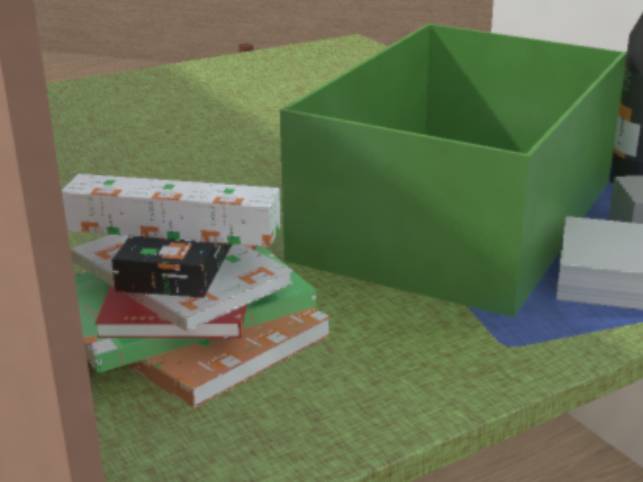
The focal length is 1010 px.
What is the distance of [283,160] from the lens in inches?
41.02

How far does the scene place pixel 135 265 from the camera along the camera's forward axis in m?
0.888

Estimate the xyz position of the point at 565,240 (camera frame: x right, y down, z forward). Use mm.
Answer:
(255, -1, 1042)

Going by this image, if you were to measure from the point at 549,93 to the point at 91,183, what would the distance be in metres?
0.613

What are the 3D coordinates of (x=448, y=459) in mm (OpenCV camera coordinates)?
(105, 181, 825)

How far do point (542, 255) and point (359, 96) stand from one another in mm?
289

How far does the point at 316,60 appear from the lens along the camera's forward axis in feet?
5.767

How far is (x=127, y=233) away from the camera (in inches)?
36.54

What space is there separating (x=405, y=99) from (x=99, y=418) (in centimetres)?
62.4

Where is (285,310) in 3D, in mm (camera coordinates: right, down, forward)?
(-34, 66, 953)

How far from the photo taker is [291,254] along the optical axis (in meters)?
1.087

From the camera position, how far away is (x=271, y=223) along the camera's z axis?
90.4 centimetres

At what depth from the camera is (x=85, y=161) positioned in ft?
4.426

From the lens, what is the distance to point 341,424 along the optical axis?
835 millimetres

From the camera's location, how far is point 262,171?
4.330ft
